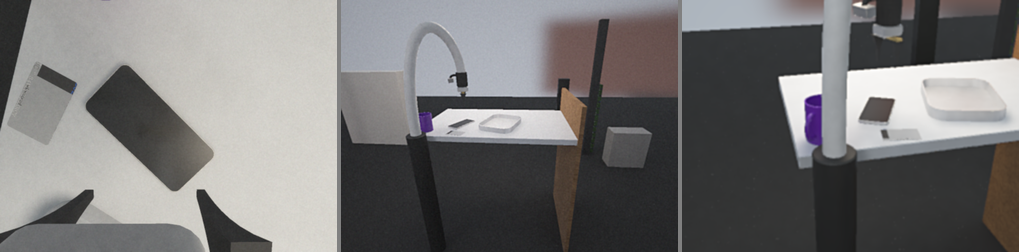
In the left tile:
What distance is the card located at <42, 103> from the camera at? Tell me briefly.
23.1 centimetres, roughly.
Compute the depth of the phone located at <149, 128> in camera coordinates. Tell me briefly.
It's roughly 22.9 centimetres from the lens.
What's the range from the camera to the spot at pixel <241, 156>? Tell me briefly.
Estimated at 24.2 centimetres.
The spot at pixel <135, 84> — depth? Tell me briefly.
Its depth is about 22.3 centimetres.
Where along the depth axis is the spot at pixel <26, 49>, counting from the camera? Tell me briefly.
22.5 centimetres.
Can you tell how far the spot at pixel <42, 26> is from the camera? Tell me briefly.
22.2 centimetres or so.
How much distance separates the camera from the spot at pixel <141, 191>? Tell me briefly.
24.6 centimetres, roughly.
